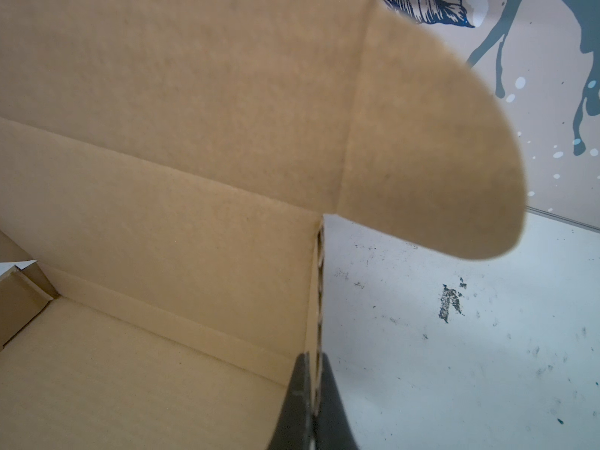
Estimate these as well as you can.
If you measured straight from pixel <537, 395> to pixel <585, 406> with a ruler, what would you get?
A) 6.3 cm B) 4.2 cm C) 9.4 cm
B)
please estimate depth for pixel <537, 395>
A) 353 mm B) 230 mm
B)
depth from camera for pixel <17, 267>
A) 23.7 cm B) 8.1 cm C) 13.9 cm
A)
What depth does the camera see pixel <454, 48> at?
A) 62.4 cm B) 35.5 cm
B)
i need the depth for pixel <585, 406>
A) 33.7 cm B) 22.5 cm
B)
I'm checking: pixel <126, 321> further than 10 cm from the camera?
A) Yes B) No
A)
